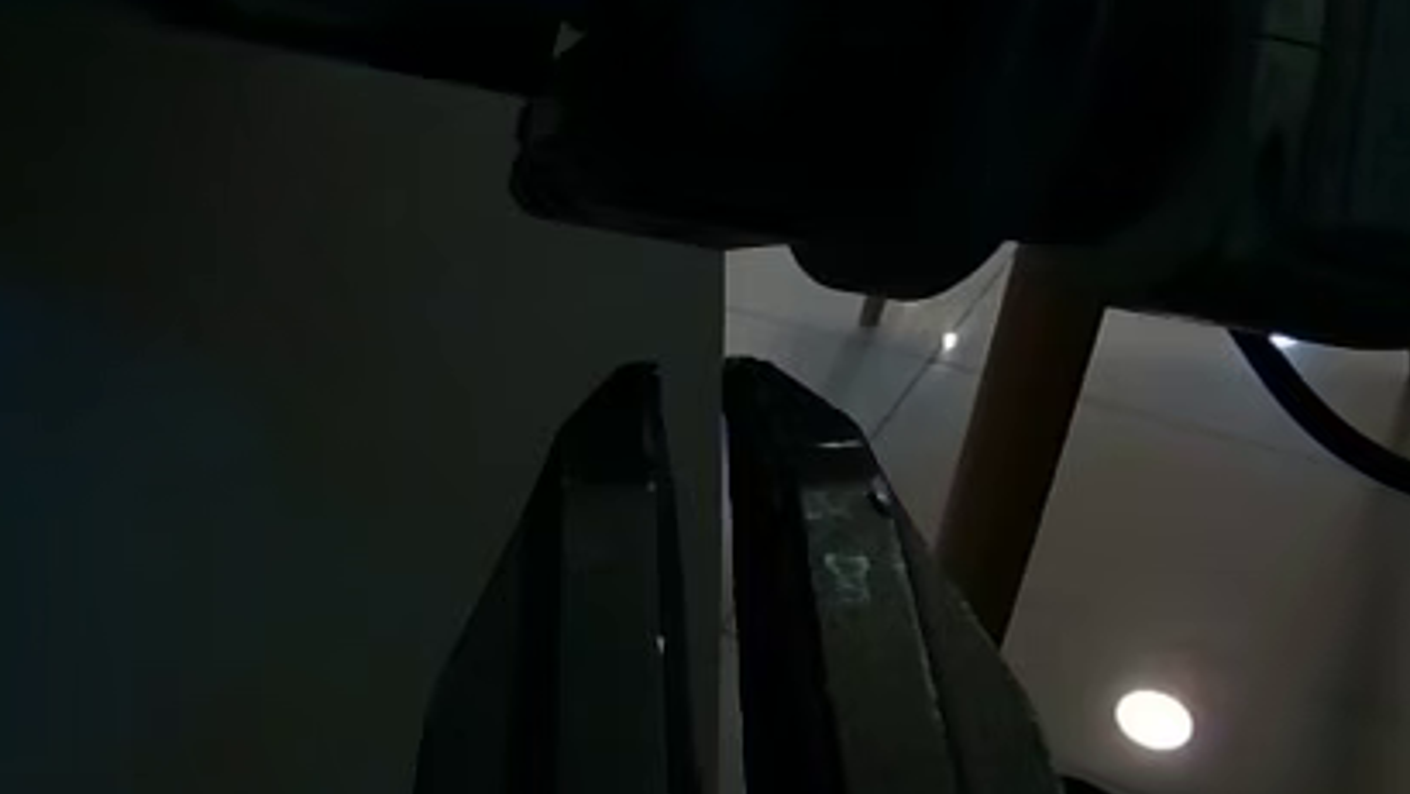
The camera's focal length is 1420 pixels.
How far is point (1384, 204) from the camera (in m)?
0.158
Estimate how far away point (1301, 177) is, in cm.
16.0
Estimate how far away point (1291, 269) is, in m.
0.163
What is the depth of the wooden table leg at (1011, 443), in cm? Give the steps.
Real span ~ 4.5 cm
Opposite edges: (967, 431), (1056, 457)
Span in the image = sqrt((1056 - 967)**2 + (457 - 431)**2) = 93 px
Distance from the camera = focal length * real span / span in the image = 1420 * 4.5 / 93 = 68.7 cm
